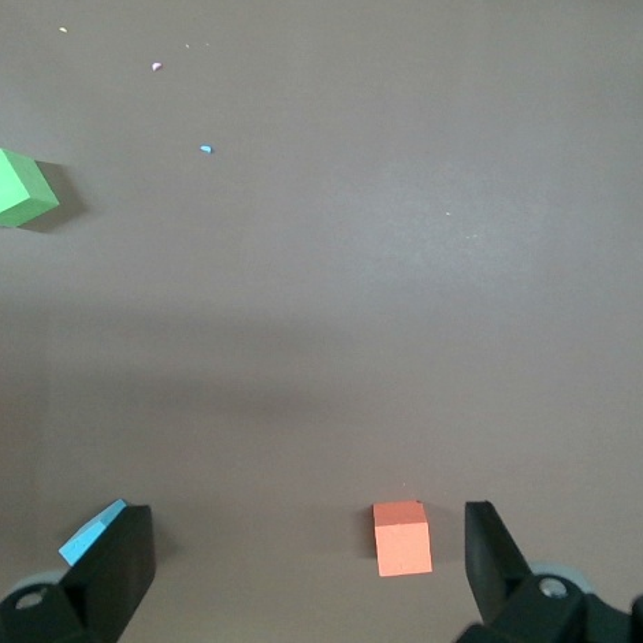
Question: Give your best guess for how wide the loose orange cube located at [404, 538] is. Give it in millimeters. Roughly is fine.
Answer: About 61 millimetres

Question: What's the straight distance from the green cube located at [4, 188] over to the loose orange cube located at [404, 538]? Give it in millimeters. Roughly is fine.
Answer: About 572 millimetres

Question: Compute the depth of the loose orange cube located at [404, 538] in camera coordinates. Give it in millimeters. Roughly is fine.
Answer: About 588 millimetres

